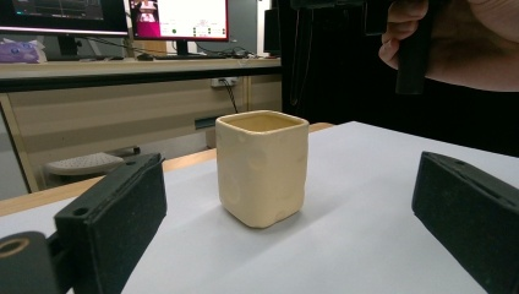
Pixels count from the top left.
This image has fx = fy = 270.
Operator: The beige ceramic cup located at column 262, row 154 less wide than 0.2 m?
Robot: Yes.
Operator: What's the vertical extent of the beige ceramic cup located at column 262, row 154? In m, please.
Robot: 0.109
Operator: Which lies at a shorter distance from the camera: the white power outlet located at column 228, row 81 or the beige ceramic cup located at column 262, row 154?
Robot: beige ceramic cup
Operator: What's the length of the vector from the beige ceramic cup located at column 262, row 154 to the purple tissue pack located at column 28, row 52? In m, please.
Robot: 1.278
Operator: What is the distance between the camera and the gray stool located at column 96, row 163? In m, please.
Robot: 1.650
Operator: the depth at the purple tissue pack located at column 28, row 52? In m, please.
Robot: 1.047
